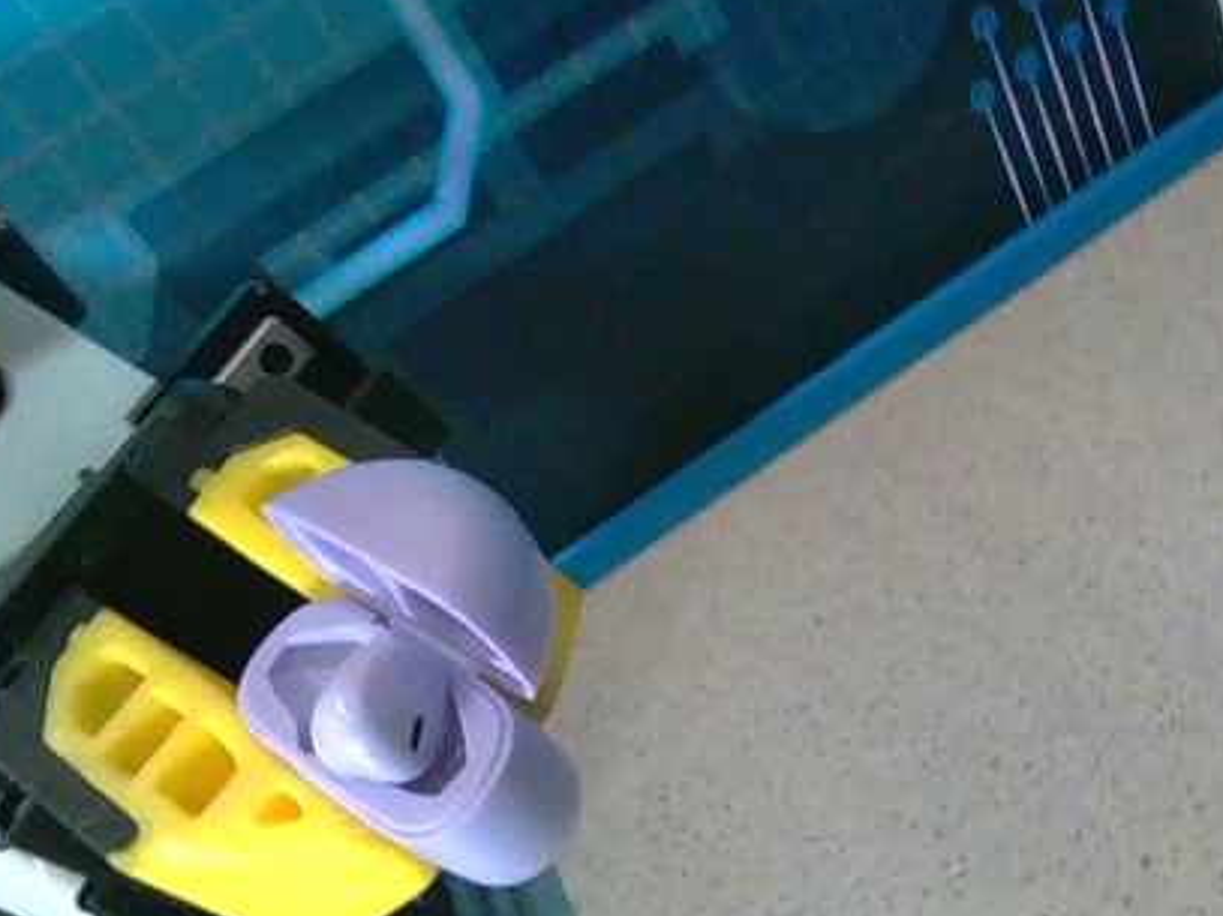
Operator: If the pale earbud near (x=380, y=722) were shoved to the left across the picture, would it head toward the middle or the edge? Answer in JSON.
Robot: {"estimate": "the edge"}
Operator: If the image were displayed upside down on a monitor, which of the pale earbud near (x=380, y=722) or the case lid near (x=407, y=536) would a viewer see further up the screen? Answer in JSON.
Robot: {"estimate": "the pale earbud"}
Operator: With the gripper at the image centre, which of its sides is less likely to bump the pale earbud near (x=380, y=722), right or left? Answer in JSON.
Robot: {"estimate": "right"}
